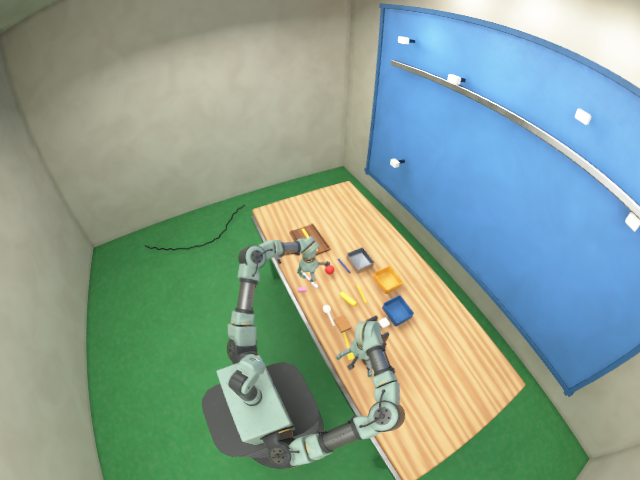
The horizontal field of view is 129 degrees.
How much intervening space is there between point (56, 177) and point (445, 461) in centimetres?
438.5

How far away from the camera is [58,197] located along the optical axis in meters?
2.162

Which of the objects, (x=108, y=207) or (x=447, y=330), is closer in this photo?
(x=447, y=330)

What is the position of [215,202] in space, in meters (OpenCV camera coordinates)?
(-1.308, -0.469, 3.385)

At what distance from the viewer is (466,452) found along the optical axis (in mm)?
1483

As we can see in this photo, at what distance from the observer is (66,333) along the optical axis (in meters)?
1.714

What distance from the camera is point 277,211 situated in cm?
207.4

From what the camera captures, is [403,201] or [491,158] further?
[403,201]

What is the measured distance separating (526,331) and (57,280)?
3.914 meters

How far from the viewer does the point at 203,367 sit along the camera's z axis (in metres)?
1.983

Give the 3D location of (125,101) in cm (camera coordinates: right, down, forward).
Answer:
(-186.8, -133.0, 206.5)

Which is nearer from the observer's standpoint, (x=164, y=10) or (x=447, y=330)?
(x=447, y=330)

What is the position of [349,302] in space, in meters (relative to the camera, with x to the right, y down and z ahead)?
(0.161, 0.341, 1.525)

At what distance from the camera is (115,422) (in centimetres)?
154.2

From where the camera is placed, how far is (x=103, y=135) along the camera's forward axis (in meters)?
2.145

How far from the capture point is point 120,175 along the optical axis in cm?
251.6

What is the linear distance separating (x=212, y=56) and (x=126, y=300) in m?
2.544

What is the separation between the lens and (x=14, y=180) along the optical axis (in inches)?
54.12

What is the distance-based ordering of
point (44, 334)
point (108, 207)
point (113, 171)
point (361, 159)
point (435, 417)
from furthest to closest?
point (361, 159) > point (108, 207) > point (113, 171) > point (44, 334) > point (435, 417)

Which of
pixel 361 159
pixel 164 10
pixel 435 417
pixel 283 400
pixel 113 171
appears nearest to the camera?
pixel 283 400

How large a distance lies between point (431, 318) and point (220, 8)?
3030mm

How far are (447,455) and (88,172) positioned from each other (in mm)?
3737

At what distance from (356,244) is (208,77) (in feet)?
7.095
